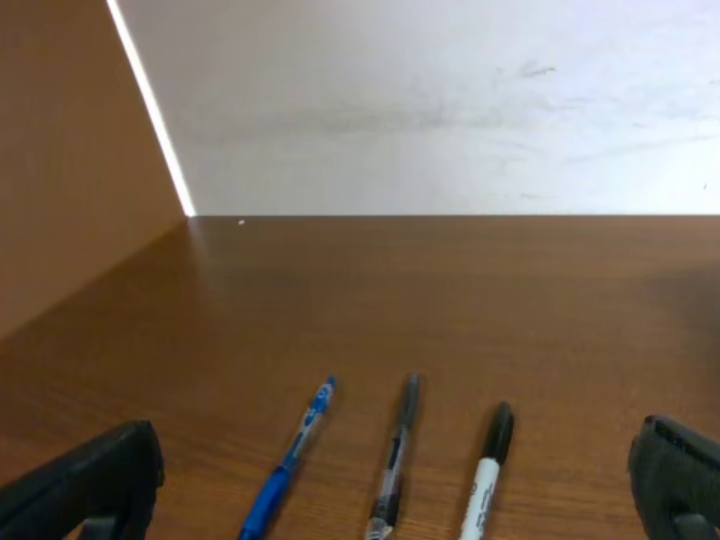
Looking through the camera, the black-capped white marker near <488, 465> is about 27.3 cm away.
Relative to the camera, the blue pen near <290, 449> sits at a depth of 32.3 cm.
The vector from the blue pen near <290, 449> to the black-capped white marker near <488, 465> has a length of 12.9 cm.
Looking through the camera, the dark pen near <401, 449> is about 30.1 cm away.
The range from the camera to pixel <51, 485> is 7.1 cm.
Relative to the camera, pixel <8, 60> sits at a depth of 53.0 cm.
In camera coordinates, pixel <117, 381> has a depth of 42.7 cm.
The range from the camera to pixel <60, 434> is 37.9 cm.
